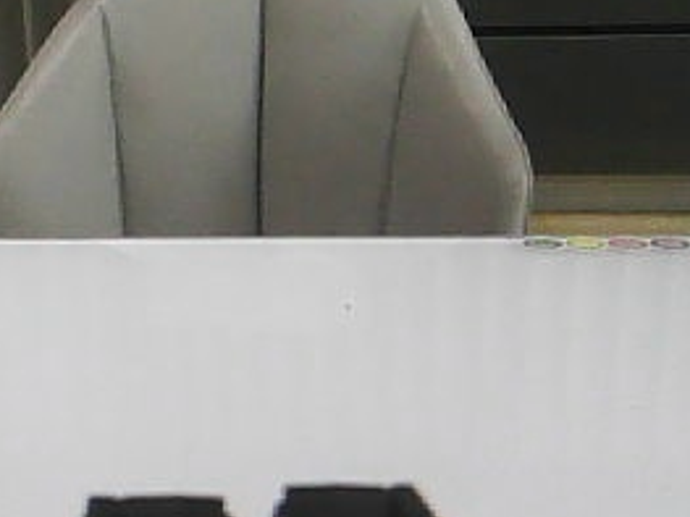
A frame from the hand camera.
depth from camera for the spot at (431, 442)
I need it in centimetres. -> 61.2 cm.
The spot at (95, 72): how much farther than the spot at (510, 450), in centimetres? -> 54.2 cm.
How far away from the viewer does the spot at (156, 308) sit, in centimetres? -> 77.0 cm.
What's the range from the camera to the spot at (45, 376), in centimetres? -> 67.4 cm.
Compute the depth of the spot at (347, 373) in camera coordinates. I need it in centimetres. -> 68.4 cm.
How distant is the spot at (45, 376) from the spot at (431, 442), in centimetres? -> 20.9 cm.
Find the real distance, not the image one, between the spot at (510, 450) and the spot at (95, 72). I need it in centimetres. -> 67.1 cm.
